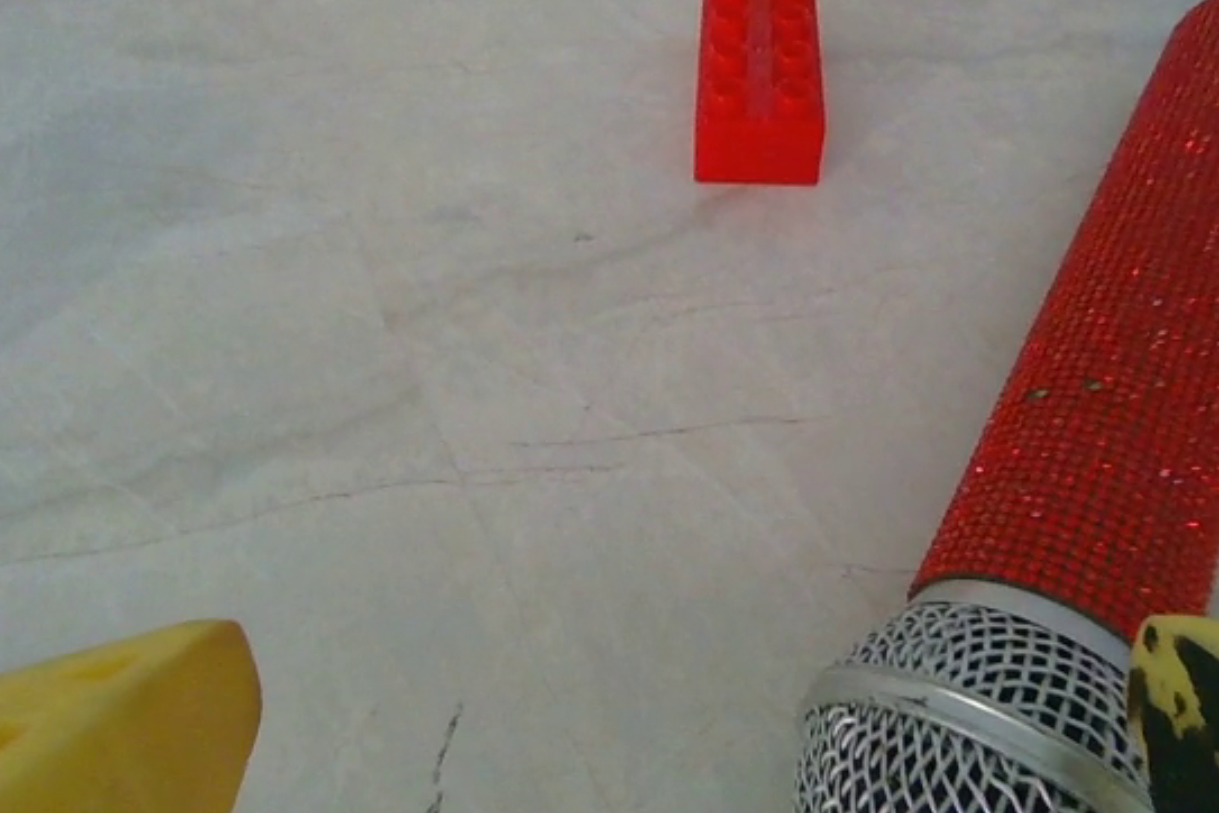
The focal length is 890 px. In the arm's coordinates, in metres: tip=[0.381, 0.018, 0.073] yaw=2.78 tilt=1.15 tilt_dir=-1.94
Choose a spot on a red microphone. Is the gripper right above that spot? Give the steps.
Red microphone: pixel (1139, 311)
Going straight down, the gripper lands at: (689, 800)
Offset right in the image ≈ 0.080 m
Offset up in the image ≈ 0.070 m
Image right, in the arm's axes = (cos(yaw), sin(yaw)) = (cos(2.78), sin(2.78)) = (-0.935, 0.354)
Image up, in the arm's axes = (-sin(yaw), cos(yaw)) = (-0.354, -0.935)
Move = offset right × image right + offset up × image up = 0.080 × (-0.935, 0.354) + 0.070 × (-0.354, -0.935) = (-0.100, -0.037) m
Target = tip + move = (0.381, 0.018) + (-0.100, -0.037) = (0.281, -0.019) m
Length of the move = √((-0.100)² + (-0.037)²) = 0.107 m
Lined up (within 0.02 m)? 0.107 ≥ 0.02, so no
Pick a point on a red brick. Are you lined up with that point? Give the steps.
Red brick: pixel (759, 79)
Going straight down, the gripper lands at: (689, 800)
Offset right in the image ≈ 0.019 m
Offset up in the image ≈ 0.159 m
Image right, in the arm's axes = (cos(yaw), sin(yaw)) = (cos(2.78), sin(2.78)) = (-0.935, 0.354)
Image up, in the arm's axes = (-sin(yaw), cos(yaw)) = (-0.354, -0.935)
Move = offset right × image right + offset up × image up = 0.019 × (-0.935, 0.354) + 0.159 × (-0.354, -0.935) = (-0.074, -0.142) m
Target = tip + move = (0.381, 0.018) + (-0.074, -0.142) = (0.307, -0.124) m
Length of the move = √((-0.074)² + (-0.142)²) = 0.160 m
Lined up (within 0.02 m)? 0.160 ≥ 0.02, so no
